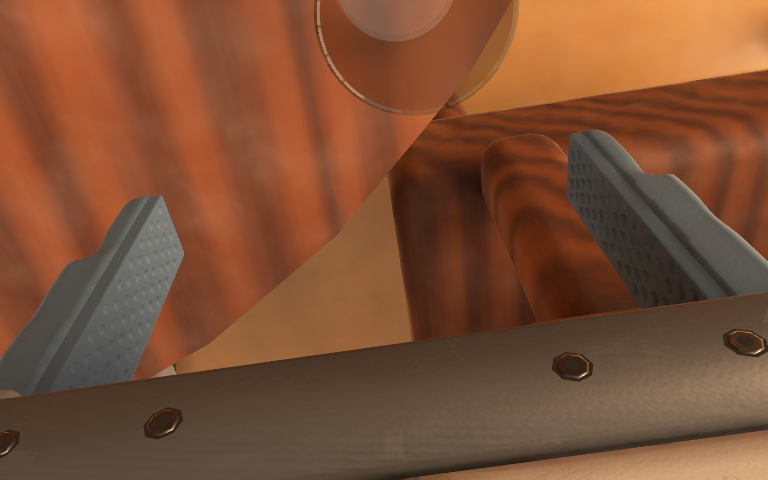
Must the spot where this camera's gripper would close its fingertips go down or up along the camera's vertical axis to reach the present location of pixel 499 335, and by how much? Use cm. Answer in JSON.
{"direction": "down", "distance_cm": 2.5}

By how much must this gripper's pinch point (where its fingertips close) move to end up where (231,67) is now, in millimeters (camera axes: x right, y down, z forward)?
(-76, -79, 145)

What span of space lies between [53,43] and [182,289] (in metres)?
0.162

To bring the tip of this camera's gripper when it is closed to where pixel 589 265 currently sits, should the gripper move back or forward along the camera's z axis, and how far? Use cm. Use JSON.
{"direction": "forward", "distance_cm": 12.6}

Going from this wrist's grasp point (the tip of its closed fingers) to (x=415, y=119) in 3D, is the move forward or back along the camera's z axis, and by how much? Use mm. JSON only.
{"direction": "forward", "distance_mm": 167}

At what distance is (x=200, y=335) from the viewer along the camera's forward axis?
1.326 ft

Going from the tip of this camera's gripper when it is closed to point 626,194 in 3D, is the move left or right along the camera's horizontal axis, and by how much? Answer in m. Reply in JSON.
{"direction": "right", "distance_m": 0.057}

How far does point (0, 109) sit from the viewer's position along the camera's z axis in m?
0.313

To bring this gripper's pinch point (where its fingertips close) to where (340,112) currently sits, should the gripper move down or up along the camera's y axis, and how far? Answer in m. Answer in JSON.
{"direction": "up", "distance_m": 0.059}

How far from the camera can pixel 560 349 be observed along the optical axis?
7.3 cm

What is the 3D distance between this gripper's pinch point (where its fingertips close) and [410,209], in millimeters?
319

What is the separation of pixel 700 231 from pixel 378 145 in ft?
0.791

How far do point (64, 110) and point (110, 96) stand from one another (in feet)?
0.089

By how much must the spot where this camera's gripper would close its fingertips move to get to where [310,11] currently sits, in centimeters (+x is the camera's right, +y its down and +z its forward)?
(-3.3, -10.3, 13.3)

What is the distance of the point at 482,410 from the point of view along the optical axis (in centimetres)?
6.7

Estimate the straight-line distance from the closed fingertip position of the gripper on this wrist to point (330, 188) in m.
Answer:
0.190

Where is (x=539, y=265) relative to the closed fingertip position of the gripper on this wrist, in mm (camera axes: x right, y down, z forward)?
(87, 26, 147)

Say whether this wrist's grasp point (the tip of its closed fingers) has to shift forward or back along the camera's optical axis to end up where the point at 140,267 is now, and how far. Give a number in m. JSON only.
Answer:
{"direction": "back", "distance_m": 0.023}

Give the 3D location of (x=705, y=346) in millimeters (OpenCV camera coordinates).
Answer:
(39, 13, 70)

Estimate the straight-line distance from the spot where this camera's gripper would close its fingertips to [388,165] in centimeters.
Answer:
18.4
